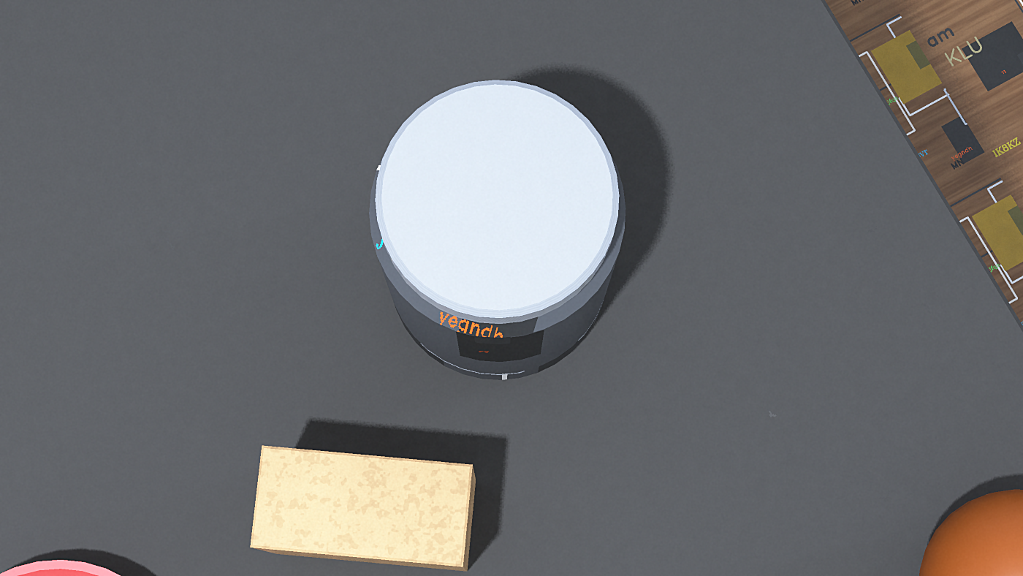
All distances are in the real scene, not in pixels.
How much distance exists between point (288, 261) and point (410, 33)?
0.316 ft

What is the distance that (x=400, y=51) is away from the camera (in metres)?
0.672

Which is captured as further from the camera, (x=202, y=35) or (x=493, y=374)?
(x=202, y=35)

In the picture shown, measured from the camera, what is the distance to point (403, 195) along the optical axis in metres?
0.532

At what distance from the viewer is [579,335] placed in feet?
2.033

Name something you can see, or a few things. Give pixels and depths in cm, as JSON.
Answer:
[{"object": "box", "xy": [364, 508], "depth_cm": 57.3}]

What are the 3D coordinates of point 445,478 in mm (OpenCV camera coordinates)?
(-21, 60, 575)

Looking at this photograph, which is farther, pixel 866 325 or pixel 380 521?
pixel 866 325

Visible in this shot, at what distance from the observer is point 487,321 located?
1.754 ft

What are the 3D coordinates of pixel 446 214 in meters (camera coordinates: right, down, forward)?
(-0.019, -0.022, 0.531)

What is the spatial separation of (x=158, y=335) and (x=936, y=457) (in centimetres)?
28.2

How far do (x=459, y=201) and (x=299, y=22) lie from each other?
0.566 ft

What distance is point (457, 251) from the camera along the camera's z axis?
1.735 feet

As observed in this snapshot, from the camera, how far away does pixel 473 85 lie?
0.538 meters

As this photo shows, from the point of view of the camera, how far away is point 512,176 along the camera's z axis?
1.748 ft

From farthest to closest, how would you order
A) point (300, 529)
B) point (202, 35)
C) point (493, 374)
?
point (202, 35)
point (493, 374)
point (300, 529)

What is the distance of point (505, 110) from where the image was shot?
0.536m

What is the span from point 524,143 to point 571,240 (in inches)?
1.27
